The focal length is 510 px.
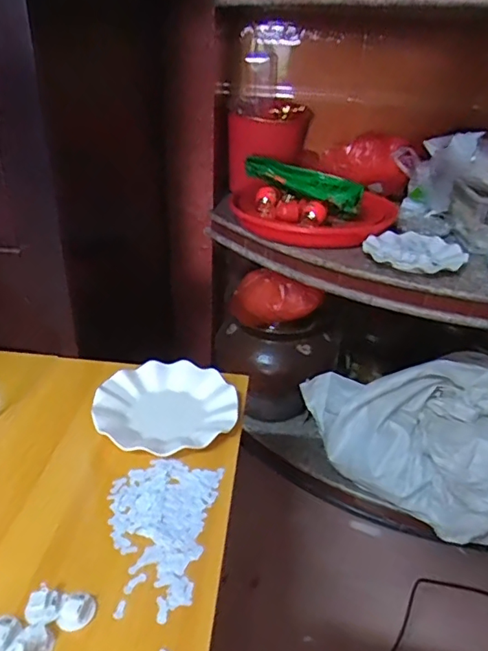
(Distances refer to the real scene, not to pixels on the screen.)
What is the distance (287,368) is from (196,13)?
0.833m

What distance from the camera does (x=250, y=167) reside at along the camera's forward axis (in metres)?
1.195

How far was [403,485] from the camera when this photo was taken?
3.425 ft

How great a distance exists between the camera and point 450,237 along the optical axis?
106.1 cm

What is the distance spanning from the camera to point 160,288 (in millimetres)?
1450

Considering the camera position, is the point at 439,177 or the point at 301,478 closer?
the point at 439,177

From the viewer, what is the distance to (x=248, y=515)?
1143mm

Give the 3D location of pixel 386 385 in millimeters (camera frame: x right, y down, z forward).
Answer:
(307, 129, 1112)

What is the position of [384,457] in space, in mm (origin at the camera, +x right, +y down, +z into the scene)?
(290, 274, 1066)

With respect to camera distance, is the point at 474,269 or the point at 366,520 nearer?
the point at 474,269

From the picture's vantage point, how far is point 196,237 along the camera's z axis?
1.297 metres

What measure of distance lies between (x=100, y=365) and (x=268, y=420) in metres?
0.671

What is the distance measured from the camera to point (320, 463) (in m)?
1.237

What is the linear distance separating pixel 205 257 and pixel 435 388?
2.082ft

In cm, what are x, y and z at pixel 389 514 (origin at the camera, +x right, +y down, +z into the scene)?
(33.1, 42.9, 117.1)

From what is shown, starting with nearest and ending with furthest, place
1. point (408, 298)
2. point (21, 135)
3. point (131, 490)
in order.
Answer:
point (131, 490)
point (21, 135)
point (408, 298)

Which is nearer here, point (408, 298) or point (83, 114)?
point (408, 298)

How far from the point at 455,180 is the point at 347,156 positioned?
289 mm

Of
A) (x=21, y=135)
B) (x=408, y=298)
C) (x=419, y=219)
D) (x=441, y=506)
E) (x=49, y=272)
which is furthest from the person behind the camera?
(x=419, y=219)

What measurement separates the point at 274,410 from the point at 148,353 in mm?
438

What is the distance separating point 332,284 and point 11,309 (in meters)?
0.561

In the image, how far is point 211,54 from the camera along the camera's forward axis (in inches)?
43.31

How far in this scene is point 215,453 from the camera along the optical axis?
625 millimetres
